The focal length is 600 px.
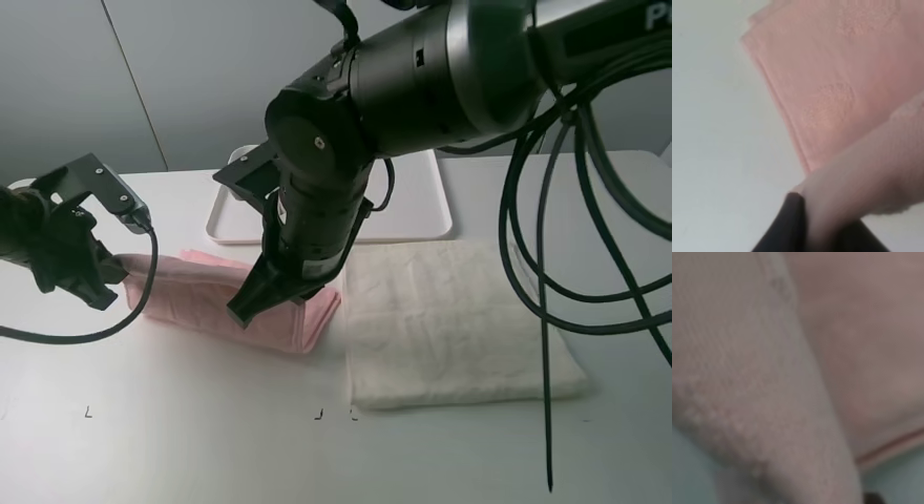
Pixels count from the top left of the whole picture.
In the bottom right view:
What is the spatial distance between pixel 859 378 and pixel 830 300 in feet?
0.095

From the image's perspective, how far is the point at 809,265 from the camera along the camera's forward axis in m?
0.206

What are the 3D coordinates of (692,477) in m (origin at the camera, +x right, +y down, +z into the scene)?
(-0.037, 0.035, 0.217)

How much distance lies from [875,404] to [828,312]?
36 millimetres

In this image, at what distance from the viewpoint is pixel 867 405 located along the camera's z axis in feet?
0.688

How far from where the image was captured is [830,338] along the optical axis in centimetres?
20.9

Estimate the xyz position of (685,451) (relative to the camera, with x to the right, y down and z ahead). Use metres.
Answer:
(-0.040, 0.026, 0.216)

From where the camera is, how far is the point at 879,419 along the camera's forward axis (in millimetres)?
210

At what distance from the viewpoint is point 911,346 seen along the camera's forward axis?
208mm

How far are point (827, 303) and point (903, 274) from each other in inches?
1.11

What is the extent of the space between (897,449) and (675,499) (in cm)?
8.0

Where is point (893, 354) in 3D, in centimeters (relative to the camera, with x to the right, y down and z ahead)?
(3.3, -0.8, 20.9)

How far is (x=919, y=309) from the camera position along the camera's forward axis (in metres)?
0.207

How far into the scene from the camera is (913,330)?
208 mm

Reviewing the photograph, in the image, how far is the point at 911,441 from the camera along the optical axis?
0.699ft

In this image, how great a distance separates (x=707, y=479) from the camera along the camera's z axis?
0.217 meters
